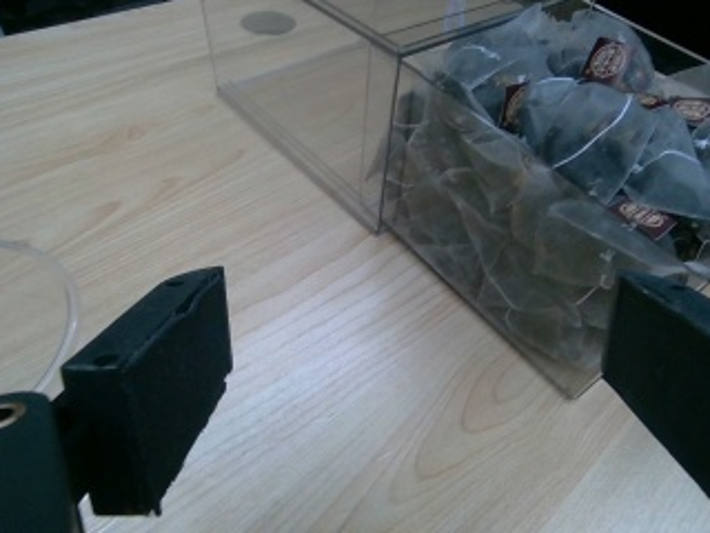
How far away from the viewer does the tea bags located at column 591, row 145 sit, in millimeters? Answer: About 183 millimeters.
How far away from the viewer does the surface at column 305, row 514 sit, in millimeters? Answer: About 185 millimeters.
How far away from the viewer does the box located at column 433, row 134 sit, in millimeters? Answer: About 212 millimeters.
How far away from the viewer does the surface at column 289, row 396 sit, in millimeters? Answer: About 215 millimeters.
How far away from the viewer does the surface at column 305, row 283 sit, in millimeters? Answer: About 256 millimeters.
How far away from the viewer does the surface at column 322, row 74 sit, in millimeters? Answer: About 245 millimeters.
